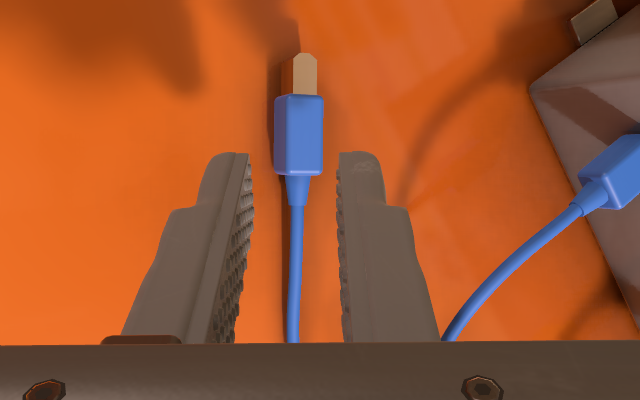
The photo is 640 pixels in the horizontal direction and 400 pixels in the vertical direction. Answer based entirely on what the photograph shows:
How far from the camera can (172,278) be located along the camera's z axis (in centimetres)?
11.0

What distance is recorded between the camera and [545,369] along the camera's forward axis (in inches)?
2.87

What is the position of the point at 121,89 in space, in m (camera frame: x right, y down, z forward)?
(-0.061, -0.034, 0.186)

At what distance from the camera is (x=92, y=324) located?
18.8cm

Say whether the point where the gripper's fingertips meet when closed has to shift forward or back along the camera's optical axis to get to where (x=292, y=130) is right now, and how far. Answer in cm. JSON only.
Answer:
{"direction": "forward", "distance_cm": 2.8}

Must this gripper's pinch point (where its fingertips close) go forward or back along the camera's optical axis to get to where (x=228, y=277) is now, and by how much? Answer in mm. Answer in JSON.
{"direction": "back", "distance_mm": 43}

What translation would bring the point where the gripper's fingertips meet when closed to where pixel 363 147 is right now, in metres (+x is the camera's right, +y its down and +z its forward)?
(0.022, -0.015, 0.055)

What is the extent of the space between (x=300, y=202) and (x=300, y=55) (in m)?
0.047

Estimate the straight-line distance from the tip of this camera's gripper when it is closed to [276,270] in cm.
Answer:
5.4

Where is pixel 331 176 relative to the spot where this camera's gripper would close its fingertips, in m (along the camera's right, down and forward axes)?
(0.011, -0.004, 0.051)

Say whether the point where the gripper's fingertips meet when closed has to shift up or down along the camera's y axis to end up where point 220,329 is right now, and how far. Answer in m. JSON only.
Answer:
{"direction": "down", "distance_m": 0.028}

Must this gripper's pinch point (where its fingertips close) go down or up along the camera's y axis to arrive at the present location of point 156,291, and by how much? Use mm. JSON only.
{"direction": "down", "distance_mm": 20}

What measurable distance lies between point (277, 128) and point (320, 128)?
15 mm

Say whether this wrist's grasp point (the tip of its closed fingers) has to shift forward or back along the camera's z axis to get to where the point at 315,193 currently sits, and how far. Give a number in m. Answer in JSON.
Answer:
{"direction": "forward", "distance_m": 0.049}

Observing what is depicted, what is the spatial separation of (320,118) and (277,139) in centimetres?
1.6

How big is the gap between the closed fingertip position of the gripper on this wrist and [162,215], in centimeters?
5.3

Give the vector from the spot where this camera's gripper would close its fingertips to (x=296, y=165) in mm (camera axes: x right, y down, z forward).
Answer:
(-1, -7, 30)

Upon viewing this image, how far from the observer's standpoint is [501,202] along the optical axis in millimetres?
244

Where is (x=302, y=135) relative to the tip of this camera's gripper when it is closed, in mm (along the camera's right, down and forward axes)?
(1, -16, 30)

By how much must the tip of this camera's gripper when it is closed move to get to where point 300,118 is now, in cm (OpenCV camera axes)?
(0.1, -2.2, 2.9)
